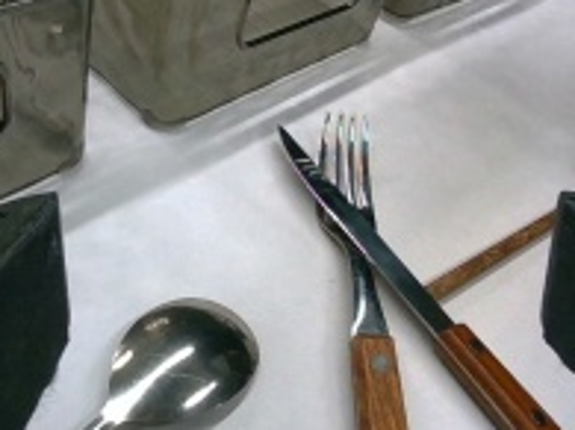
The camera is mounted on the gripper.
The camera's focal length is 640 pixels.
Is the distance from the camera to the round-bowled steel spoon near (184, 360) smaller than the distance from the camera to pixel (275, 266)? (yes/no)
yes
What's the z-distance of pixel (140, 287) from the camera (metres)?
0.209 metres
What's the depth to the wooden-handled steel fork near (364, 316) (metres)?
0.214 metres
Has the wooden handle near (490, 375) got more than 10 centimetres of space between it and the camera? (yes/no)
yes
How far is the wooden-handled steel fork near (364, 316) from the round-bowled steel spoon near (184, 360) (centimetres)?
6.1 centimetres
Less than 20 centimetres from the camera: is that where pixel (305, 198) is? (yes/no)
no
